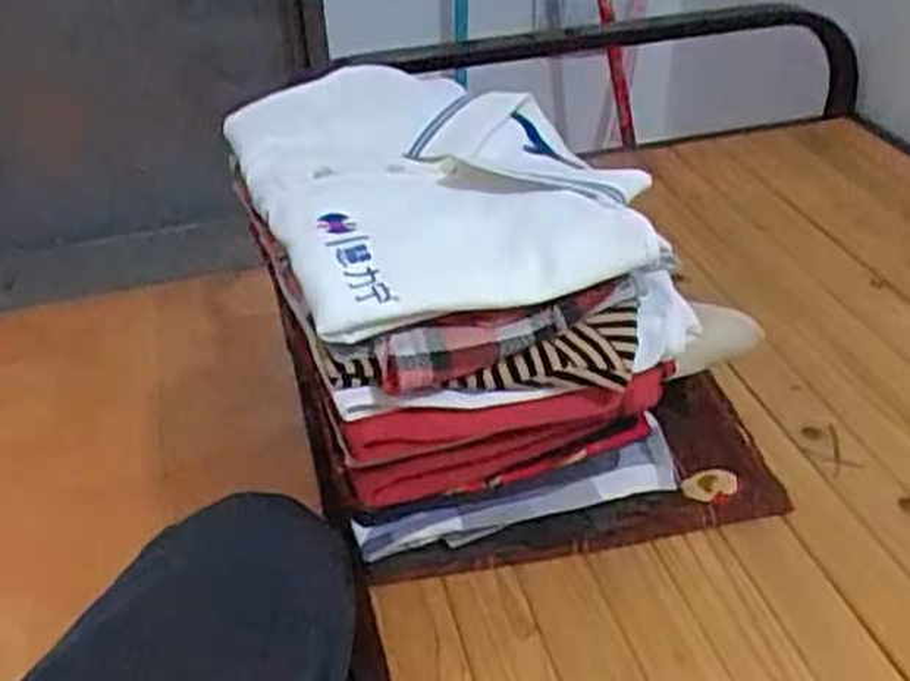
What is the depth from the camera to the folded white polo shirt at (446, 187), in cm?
60.7
